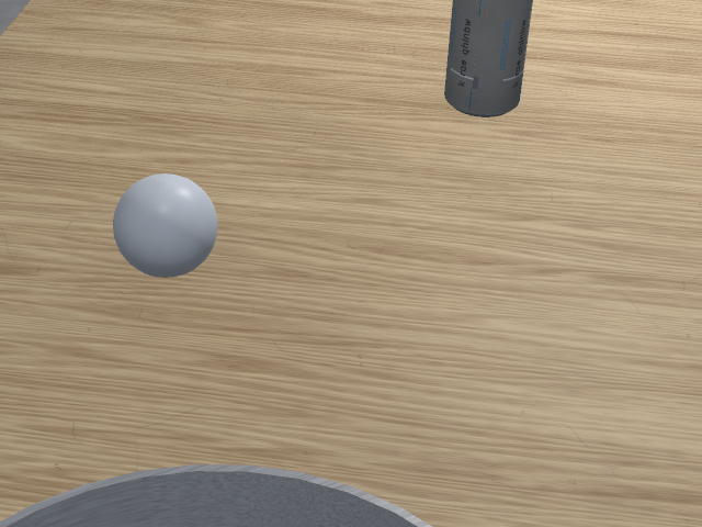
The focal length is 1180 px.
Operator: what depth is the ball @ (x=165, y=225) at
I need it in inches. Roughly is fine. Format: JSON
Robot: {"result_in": 24}
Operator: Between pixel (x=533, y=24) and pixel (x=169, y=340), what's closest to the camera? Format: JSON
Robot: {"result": "pixel (x=169, y=340)"}
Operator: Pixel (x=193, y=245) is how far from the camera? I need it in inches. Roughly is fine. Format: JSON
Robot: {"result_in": 25}
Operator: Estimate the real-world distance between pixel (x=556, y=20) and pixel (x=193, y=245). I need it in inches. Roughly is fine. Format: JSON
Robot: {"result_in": 18}
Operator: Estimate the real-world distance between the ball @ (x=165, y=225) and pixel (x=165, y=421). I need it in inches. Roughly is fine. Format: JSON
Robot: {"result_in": 4}
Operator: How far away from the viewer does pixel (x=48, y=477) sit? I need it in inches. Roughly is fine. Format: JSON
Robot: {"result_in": 21}
